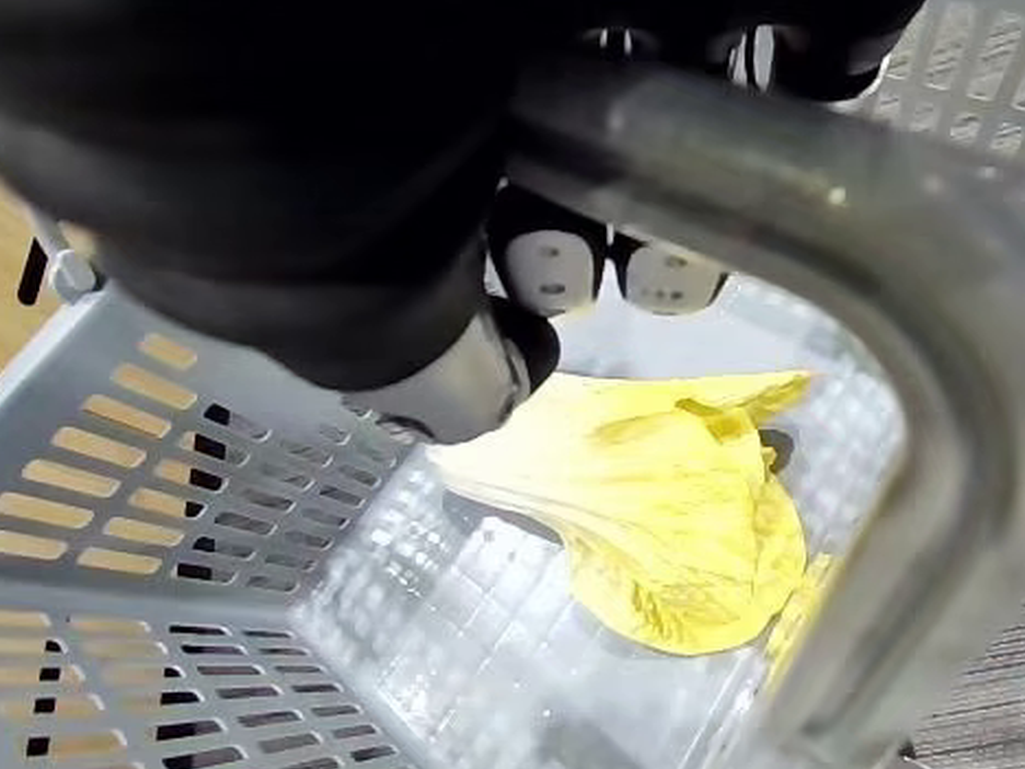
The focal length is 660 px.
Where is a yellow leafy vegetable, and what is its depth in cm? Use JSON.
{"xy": [645, 559], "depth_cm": 30.3}
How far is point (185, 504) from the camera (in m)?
0.285
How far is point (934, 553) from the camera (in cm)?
6.0
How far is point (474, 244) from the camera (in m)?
0.068
